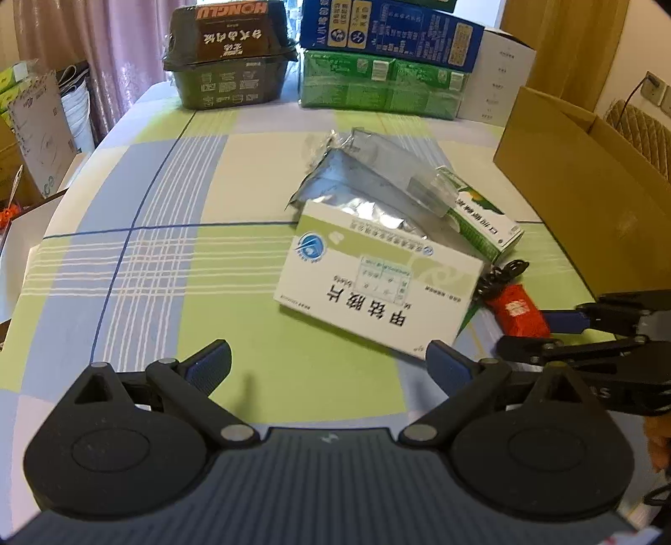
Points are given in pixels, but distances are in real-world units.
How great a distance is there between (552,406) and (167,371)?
0.360 feet

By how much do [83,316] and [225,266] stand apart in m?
0.131

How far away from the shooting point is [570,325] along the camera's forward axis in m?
0.180

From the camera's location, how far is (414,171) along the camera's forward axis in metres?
0.231

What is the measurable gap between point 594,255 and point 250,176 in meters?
0.382

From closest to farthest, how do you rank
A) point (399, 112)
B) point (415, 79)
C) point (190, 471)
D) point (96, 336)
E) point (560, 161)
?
point (190, 471), point (96, 336), point (560, 161), point (415, 79), point (399, 112)

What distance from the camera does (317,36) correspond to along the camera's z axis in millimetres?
348

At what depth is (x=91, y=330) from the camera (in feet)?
0.609

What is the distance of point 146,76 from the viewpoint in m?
1.056

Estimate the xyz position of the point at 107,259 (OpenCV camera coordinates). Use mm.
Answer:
(-198, -7, 230)

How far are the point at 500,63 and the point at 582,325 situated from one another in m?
0.463

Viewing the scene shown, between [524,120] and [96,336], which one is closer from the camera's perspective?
[96,336]

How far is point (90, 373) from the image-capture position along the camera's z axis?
7.2cm

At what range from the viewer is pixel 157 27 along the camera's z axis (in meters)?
0.897

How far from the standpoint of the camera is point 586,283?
10.22 inches

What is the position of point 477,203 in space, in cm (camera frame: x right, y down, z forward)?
(14.3, -6.1, 27.3)

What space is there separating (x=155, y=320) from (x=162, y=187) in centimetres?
16.4

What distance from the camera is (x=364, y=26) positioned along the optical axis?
339 millimetres

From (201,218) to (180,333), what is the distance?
4.60 inches

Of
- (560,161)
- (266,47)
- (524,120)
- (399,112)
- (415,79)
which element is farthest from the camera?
(399,112)

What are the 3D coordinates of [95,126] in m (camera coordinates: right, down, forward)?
(-1.123, -0.679, 1.076)

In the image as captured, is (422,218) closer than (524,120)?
Yes
